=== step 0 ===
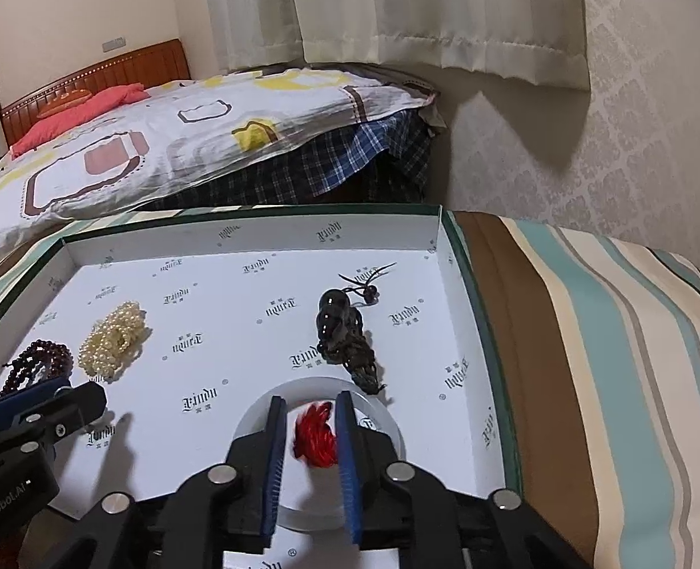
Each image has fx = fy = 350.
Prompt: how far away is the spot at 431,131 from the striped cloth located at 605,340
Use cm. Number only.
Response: 76.7

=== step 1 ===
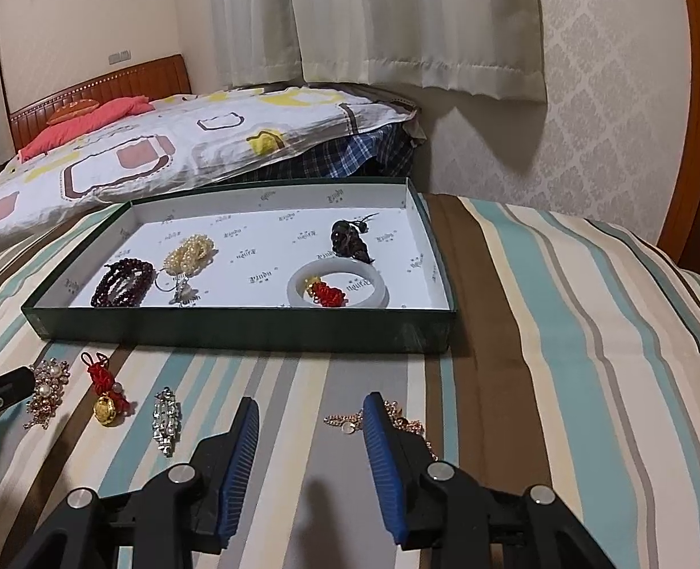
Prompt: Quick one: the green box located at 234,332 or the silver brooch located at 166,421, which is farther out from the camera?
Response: green box

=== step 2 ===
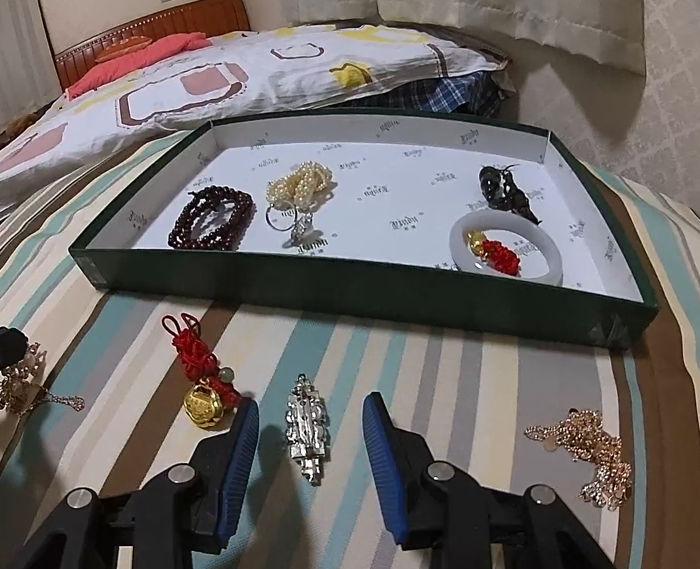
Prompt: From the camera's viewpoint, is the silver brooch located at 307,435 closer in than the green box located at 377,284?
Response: Yes.

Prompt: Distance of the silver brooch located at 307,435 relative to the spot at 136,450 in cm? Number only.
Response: 7.4

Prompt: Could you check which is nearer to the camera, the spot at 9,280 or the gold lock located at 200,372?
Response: gold lock located at 200,372

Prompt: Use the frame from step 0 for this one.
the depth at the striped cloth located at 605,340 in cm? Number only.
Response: 17.1

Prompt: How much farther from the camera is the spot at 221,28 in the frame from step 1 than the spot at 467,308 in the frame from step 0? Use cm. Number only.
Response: 107.0

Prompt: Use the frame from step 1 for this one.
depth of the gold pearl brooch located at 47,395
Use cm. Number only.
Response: 15.6

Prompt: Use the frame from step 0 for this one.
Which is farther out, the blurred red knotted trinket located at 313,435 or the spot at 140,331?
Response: spot at 140,331

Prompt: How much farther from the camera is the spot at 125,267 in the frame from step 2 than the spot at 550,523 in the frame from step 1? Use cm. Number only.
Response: 10.9

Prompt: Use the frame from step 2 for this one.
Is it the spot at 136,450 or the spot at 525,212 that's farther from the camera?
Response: spot at 525,212

